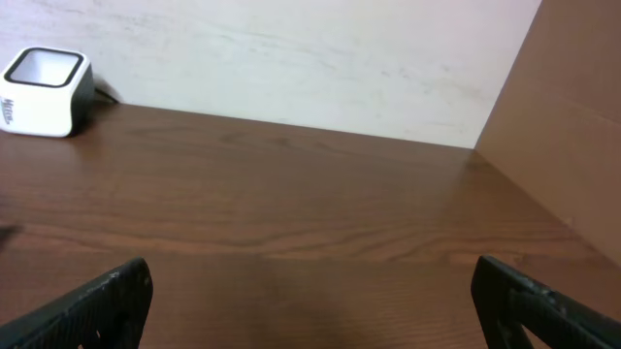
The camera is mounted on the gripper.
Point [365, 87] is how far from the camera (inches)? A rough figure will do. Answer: approx. 24 inches
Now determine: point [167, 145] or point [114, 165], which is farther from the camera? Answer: point [167, 145]
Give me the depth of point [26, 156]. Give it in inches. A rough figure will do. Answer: approx. 15 inches
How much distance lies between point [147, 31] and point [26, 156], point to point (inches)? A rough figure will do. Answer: approx. 10 inches
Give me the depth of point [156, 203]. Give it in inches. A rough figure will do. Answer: approx. 14 inches
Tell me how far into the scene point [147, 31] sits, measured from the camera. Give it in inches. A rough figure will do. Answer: approx. 20 inches
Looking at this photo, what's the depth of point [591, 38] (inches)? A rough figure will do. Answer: approx. 20 inches
